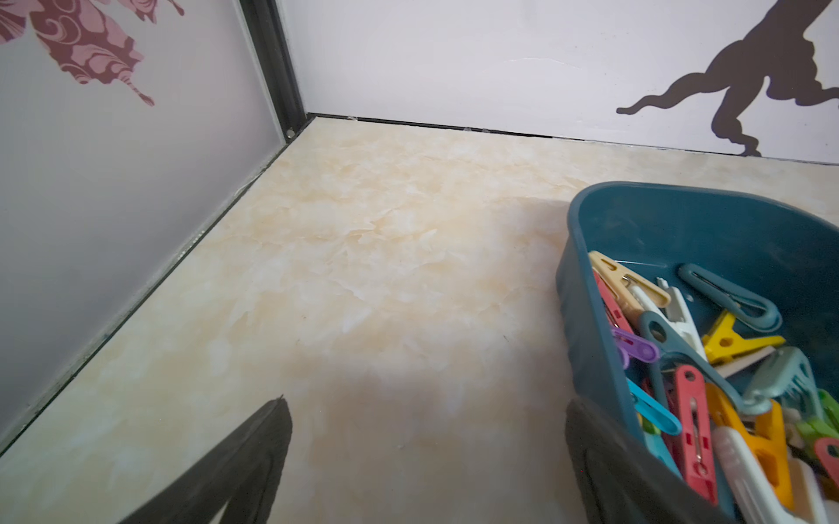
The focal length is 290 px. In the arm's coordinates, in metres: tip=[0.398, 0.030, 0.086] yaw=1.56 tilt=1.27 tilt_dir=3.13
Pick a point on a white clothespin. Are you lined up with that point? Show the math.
White clothespin: at (750, 499)
Spot straight below the gripper: (419, 470)
Gap right in the image ≈ 0.132 m
Gap up in the image ≈ -0.014 m
Image right, in the arm's axes = (cos(yaw), sin(yaw)) = (cos(1.56), sin(1.56)) = (0.011, 1.000)
Image up, in the arm's axes = (-sin(yaw), cos(yaw)) = (-1.000, 0.011)
Move = gap right × image right + gap up × image up = 0.132 × (0.011, 1.000) + (-0.014) × (-1.000, 0.011) = (0.015, 0.132) m
New position = tip + move = (0.398, 0.030) + (0.015, 0.132) = (0.413, 0.162) m
Length of the move = √(0.015² + 0.132²) = 0.133 m
Lined up (within 0.02 m)? 0.133 ≥ 0.02, so no
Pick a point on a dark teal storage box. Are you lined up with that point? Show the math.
Dark teal storage box: at (764, 244)
Spot straight below the gripper: (419, 470)
Gap right in the image ≈ 0.227 m
Gap up in the image ≈ 0.109 m
Image right, in the arm's axes = (cos(yaw), sin(yaw)) = (cos(1.56), sin(1.56)) = (0.011, 1.000)
Image up, in the arm's axes = (-sin(yaw), cos(yaw)) = (-1.000, 0.011)
Move = gap right × image right + gap up × image up = 0.227 × (0.011, 1.000) + 0.109 × (-1.000, 0.011) = (-0.107, 0.228) m
New position = tip + move = (0.398, 0.030) + (-0.107, 0.228) = (0.291, 0.258) m
Length of the move = √((-0.107)² + 0.228²) = 0.252 m
Lined up (within 0.02 m)? 0.252 ≥ 0.02, so no
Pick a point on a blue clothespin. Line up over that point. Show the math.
Blue clothespin: at (723, 291)
Spot straight below the gripper: (419, 470)
Gap right in the image ≈ 0.213 m
Gap up in the image ≈ 0.097 m
Image right, in the arm's axes = (cos(yaw), sin(yaw)) = (cos(1.56), sin(1.56)) = (0.011, 1.000)
Image up, in the arm's axes = (-sin(yaw), cos(yaw)) = (-1.000, 0.011)
Move = gap right × image right + gap up × image up = 0.213 × (0.011, 1.000) + 0.097 × (-1.000, 0.011) = (-0.095, 0.214) m
New position = tip + move = (0.398, 0.030) + (-0.095, 0.214) = (0.303, 0.244) m
Length of the move = √((-0.095)² + 0.214²) = 0.234 m
Lined up before moving (within 0.02 m)? 0.234 ≥ 0.02, so no
